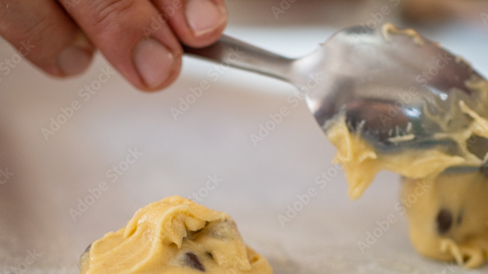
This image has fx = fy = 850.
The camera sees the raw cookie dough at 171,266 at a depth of 8.7 inches.
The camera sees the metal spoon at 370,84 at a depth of 9.9 inches.
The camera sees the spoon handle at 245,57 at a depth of 10.2 inches.
